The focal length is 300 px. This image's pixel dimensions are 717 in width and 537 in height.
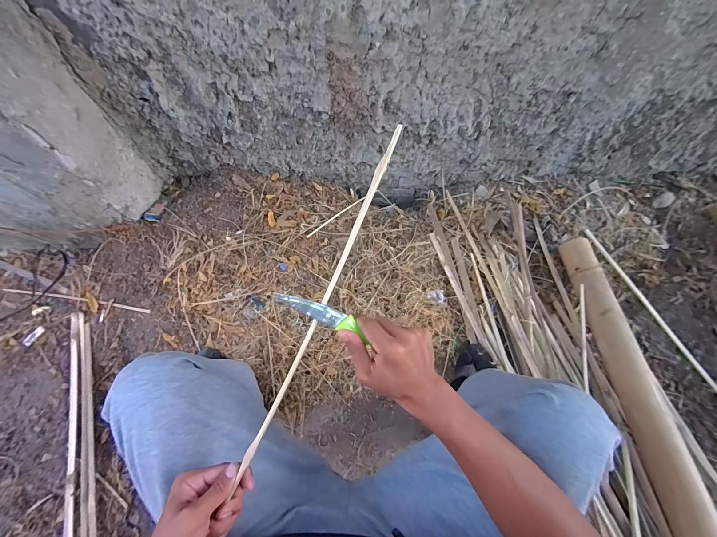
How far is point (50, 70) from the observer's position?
680 mm

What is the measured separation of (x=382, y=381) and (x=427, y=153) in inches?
32.36

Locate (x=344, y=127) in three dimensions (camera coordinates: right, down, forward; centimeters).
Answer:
(-4.1, -41.2, 88.3)

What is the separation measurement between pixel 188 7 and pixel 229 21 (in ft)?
0.268

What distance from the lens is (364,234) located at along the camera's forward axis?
0.993m

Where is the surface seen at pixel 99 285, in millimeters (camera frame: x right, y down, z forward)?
(-790, 51, 923)

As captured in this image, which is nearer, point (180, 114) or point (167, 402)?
point (167, 402)

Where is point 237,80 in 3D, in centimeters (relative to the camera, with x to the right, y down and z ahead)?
(-31.0, -48.3, 77.3)

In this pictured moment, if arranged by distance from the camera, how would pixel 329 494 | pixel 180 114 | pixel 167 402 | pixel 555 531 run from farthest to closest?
pixel 180 114 > pixel 329 494 > pixel 167 402 > pixel 555 531

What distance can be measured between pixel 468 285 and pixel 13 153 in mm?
1173

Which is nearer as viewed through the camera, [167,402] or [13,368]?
[167,402]

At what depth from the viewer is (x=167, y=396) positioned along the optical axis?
15.39 inches

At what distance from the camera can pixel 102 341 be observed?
2.846 ft

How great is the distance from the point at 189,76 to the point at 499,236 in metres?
0.988

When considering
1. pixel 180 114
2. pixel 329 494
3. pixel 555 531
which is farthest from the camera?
pixel 180 114

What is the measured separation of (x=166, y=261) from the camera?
0.928m

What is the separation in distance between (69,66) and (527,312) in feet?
4.321

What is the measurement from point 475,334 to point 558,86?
68.2cm

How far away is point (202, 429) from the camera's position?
0.412 meters

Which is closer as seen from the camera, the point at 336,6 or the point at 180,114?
the point at 336,6

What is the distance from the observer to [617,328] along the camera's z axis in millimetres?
770

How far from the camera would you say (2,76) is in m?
0.595

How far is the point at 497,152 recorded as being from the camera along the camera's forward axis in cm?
95.8
